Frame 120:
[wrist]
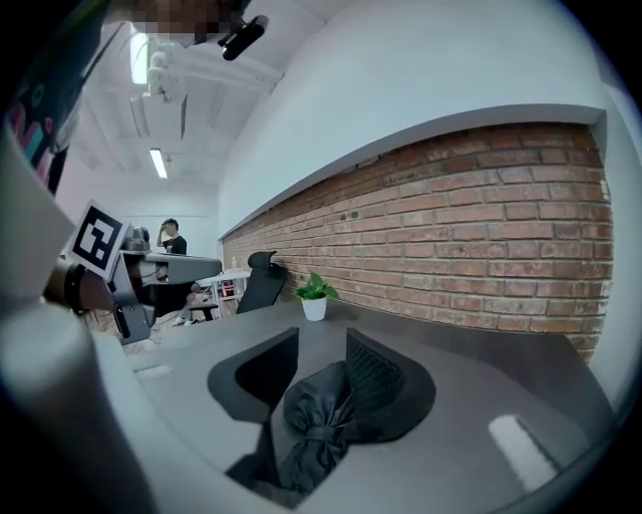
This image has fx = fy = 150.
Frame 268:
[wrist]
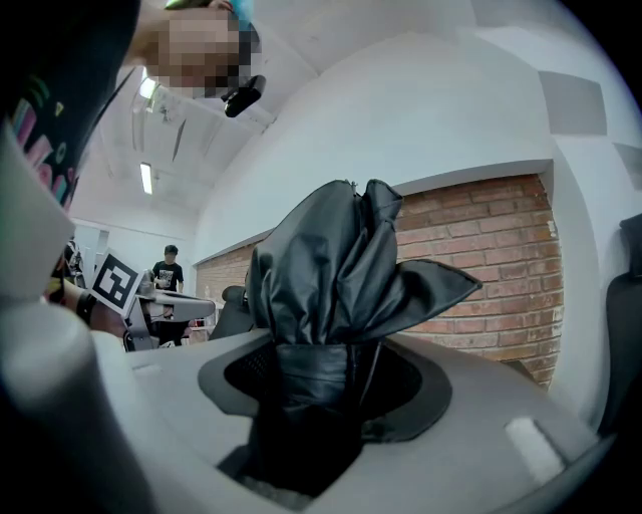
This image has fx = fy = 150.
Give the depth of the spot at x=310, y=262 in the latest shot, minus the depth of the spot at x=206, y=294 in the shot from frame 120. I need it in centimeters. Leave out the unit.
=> -278.6
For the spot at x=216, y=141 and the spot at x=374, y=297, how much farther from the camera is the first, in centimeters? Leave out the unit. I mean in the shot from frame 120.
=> 141.2
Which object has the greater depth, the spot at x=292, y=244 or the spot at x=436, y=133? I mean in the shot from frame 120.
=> spot at x=292, y=244
